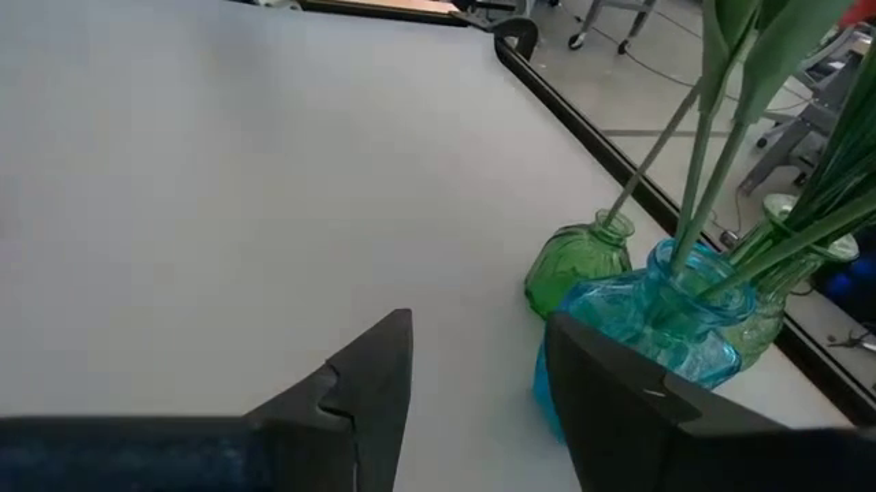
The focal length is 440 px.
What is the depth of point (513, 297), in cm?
32.7
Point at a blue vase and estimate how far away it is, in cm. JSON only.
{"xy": [643, 306], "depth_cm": 19.6}
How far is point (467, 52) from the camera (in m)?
0.630
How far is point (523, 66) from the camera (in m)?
0.617
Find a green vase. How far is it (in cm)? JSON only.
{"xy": [585, 254], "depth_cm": 29.1}
